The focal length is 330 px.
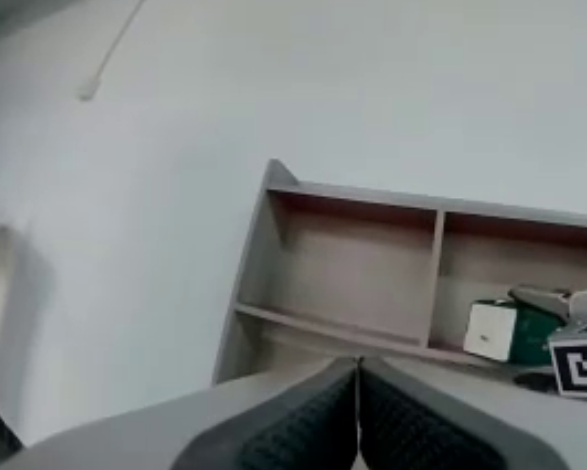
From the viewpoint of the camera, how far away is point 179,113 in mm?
943

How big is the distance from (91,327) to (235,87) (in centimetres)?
77.0

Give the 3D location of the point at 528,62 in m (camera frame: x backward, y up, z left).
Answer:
(-0.584, 0.396, -0.530)

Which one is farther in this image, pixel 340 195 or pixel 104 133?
pixel 104 133

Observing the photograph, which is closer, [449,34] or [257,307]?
[257,307]

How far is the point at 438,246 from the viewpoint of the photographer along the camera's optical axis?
45.6 centimetres

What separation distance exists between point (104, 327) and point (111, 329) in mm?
28

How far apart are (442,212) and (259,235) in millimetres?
315

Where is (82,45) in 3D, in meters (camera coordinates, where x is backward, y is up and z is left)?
(-1.386, 0.880, 1.058)

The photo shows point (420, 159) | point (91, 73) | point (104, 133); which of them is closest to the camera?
point (420, 159)

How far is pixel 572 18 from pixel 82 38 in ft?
6.609

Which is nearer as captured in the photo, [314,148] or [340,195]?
[340,195]

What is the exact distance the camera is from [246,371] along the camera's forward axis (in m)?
0.618

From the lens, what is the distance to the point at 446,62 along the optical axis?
663 millimetres

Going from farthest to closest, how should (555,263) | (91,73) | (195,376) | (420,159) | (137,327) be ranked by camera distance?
(91,73) > (137,327) > (195,376) > (420,159) > (555,263)

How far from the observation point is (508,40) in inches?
24.20

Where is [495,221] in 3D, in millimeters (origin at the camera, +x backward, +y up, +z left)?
(-460, 16, -313)

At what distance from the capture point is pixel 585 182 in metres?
0.491

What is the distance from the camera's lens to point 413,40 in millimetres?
711

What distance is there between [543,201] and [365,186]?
0.361 metres

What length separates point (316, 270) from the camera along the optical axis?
660 mm

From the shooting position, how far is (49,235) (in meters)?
1.057

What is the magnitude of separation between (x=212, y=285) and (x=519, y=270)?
0.630m
